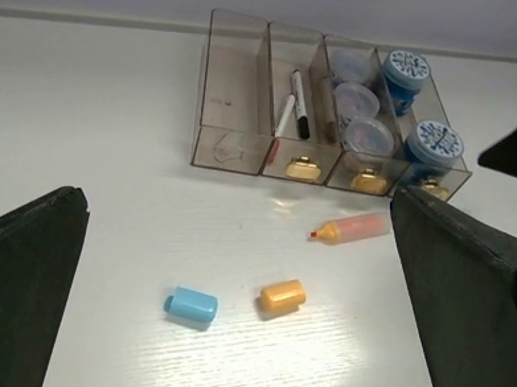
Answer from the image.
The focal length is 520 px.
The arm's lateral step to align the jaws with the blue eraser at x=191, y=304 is 0.052 m to the left.
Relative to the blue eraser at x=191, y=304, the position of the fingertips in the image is higher.
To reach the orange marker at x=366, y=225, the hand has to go right.
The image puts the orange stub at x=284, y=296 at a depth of 0.477 m.
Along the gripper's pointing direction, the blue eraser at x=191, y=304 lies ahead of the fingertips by 0.090 m.
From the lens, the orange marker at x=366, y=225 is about 0.570 m away.
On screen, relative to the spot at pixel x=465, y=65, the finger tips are lower.
